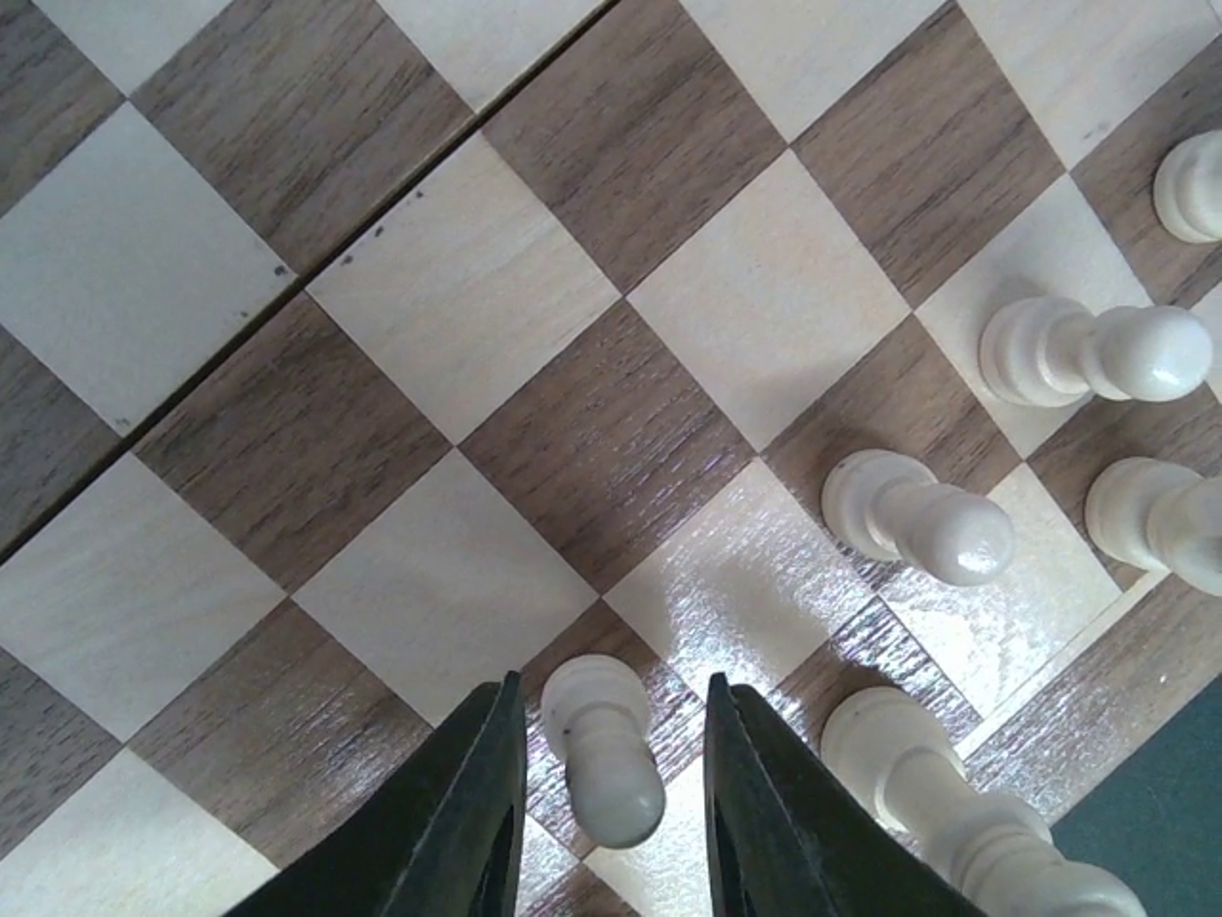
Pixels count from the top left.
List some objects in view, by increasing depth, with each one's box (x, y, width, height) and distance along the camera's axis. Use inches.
- white chess pawn: [821, 449, 193, 137]; 3.9 in
- white chess piece: [980, 296, 234, 111]; 4.0 in
- white chess piece: [540, 655, 124, 193]; 4.0 in
- white chess piece: [821, 688, 325, 229]; 4.1 in
- white chess piece: [1085, 458, 137, 138]; 4.2 in

